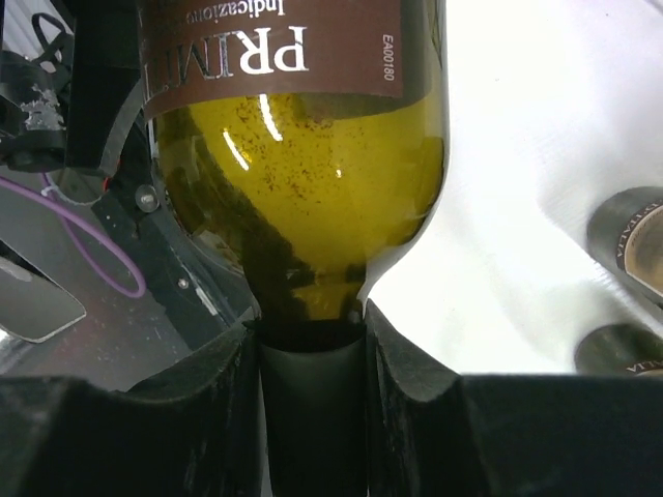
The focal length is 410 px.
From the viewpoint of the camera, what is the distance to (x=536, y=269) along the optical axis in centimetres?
35.7

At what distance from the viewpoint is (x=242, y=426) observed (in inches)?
3.73

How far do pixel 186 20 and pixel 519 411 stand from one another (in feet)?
0.289

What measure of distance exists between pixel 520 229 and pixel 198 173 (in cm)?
32.7

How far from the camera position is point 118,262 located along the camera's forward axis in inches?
18.71

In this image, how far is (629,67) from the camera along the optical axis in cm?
30.6

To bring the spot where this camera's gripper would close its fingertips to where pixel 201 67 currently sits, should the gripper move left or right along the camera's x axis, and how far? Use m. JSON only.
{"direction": "left", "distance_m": 0.020}

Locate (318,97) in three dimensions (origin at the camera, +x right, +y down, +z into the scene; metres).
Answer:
(-0.003, -0.029, 0.078)

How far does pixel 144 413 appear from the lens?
47 millimetres

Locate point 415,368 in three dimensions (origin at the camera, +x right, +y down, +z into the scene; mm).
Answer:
(16, 24, 82)

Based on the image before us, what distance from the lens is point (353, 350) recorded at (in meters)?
0.102

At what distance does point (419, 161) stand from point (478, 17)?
303 millimetres

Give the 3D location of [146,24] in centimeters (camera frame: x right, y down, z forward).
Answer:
(-4.2, -5.0, 8.9)

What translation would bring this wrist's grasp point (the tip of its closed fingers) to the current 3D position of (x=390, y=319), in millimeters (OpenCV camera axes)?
(61, 48, 255)

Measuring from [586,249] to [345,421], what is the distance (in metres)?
0.323

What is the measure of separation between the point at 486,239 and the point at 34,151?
385 mm

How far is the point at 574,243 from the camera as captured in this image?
344 millimetres

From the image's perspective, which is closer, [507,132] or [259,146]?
[259,146]

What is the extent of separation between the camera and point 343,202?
0.086 meters

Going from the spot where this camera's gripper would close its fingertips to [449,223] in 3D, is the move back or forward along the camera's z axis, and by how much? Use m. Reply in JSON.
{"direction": "forward", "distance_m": 0.218}

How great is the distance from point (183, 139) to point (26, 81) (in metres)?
0.332

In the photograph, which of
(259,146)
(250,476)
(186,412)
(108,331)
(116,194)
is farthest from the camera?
(108,331)

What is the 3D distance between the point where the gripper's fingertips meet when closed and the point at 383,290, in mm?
256

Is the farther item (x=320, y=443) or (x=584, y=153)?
(x=584, y=153)

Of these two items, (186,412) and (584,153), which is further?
(584,153)

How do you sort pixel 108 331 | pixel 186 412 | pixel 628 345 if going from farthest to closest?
pixel 108 331 → pixel 628 345 → pixel 186 412

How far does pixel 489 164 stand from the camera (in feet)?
1.138
